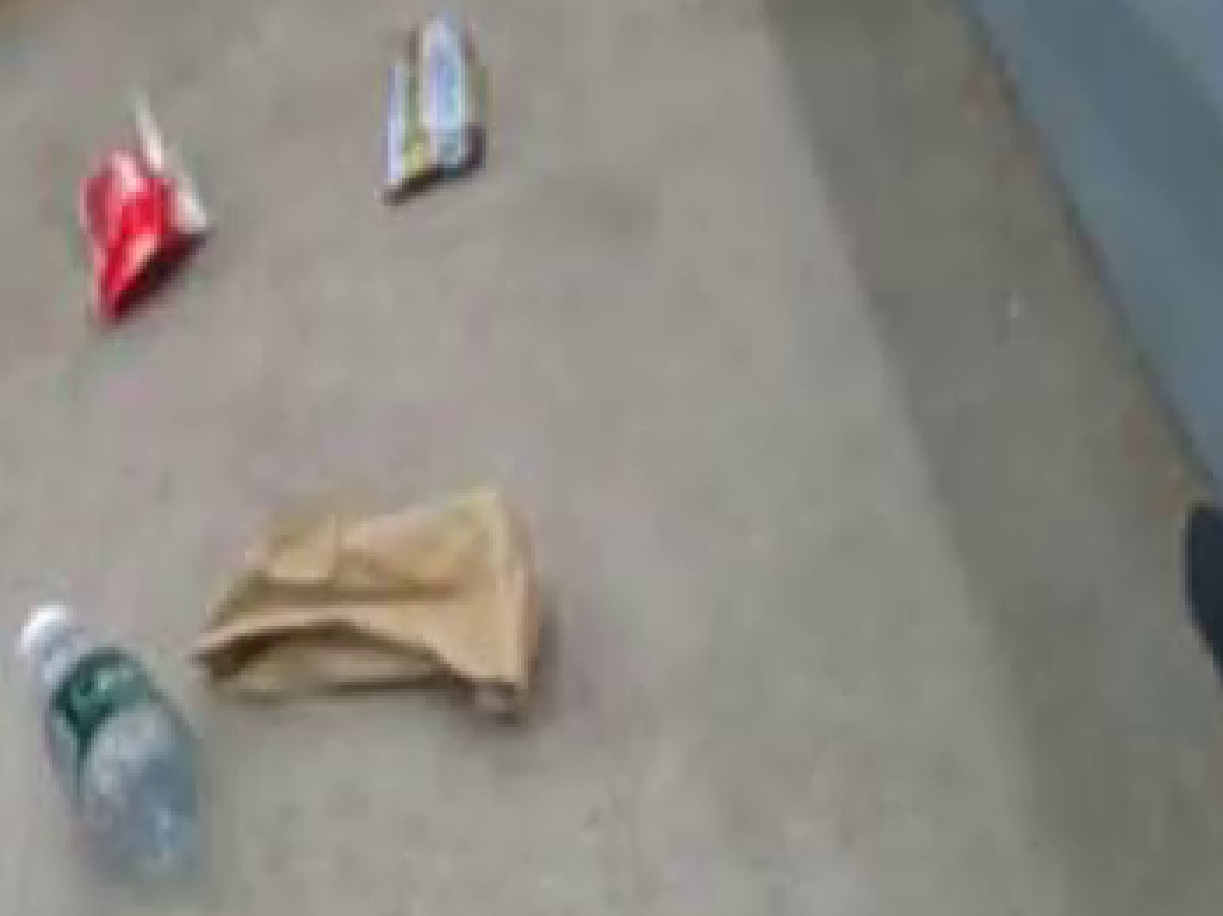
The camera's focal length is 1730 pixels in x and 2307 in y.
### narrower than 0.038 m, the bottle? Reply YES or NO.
NO.

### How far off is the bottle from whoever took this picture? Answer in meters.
About 0.809 m.

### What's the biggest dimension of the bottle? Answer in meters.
About 0.161 m.

